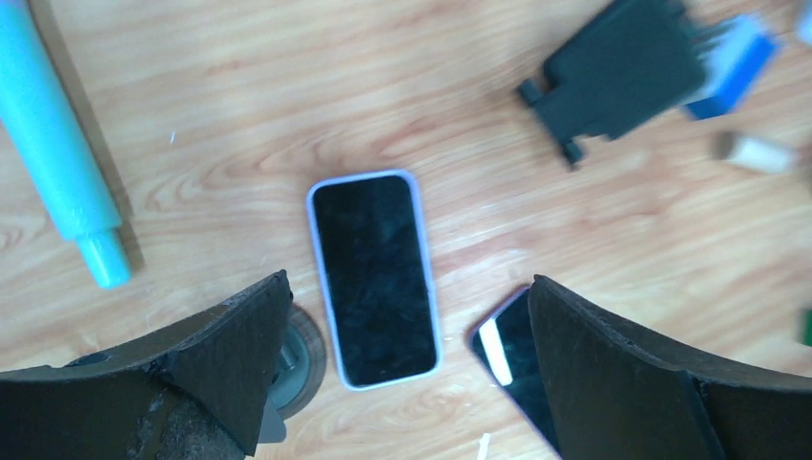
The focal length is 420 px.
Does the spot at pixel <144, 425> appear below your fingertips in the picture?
Yes.
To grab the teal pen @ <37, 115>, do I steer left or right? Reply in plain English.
To center on the teal pen @ <37, 115>, the arm must translate left.
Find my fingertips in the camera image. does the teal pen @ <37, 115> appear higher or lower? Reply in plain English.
The teal pen @ <37, 115> is higher in the camera image.
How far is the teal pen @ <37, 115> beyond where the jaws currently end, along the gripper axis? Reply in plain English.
Moving straight along its axis, the tool tip reaches the level of the teal pen @ <37, 115> after 0.119 m.
